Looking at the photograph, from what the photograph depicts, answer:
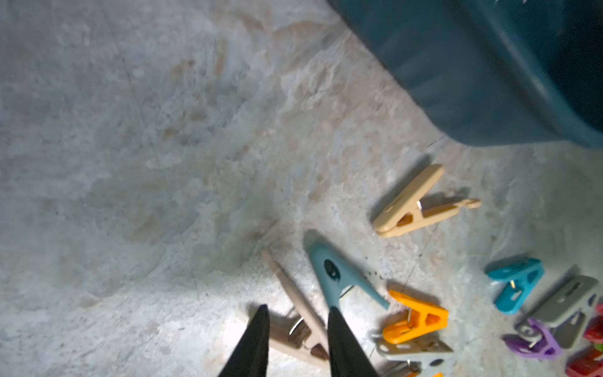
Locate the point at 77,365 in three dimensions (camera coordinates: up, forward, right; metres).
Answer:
(-0.083, 0.107, -0.113)

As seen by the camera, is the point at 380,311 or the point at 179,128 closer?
the point at 179,128

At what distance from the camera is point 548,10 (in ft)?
0.512

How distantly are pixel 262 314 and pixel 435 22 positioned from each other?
136 millimetres

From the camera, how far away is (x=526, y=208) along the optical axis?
0.166 metres

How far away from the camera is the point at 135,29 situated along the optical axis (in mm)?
108

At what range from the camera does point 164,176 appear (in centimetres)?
11.3

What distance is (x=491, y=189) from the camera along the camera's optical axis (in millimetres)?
159

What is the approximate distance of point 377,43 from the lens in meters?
0.121

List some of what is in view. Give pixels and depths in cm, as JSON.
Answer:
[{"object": "taupe clothespin", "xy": [293, 297], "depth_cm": 12.6}]

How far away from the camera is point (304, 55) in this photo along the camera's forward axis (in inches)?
4.96

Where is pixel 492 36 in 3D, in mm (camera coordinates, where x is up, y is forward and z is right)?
(54, 78, 72)

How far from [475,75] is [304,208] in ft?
0.336

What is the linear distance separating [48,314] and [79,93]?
10.3 centimetres

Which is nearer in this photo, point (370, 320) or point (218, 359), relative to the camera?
point (218, 359)

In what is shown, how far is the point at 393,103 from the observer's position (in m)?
0.139

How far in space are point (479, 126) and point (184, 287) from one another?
18.4cm

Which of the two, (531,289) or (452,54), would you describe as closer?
(452,54)
